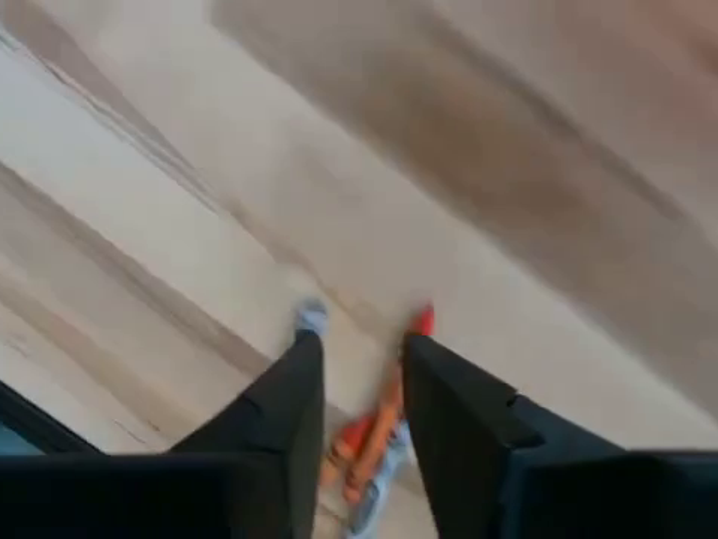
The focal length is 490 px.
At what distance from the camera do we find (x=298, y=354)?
90mm

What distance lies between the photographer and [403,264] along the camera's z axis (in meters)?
0.174

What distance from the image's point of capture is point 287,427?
63 mm

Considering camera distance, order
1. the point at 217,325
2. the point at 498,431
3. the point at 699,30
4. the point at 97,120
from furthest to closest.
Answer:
the point at 217,325, the point at 97,120, the point at 699,30, the point at 498,431

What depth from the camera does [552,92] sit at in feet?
0.496

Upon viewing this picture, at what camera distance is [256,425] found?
0.206ft

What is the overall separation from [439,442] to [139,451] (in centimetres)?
18.3

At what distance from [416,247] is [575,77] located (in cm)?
7.1

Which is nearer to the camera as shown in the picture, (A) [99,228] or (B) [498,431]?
(B) [498,431]

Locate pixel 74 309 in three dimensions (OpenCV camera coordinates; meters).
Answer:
(-0.119, 0.017, 0.193)

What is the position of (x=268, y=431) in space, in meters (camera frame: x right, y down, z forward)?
(-0.012, 0.021, 0.062)

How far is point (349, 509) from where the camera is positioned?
0.697 feet

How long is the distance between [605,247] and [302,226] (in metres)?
0.102

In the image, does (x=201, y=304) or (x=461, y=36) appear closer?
(x=461, y=36)

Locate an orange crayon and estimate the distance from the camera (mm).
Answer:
(377, 422), 193 mm

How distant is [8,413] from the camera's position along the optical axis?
0.214m

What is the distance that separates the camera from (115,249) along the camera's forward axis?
18.2cm

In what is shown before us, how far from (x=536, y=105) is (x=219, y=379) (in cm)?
15.5
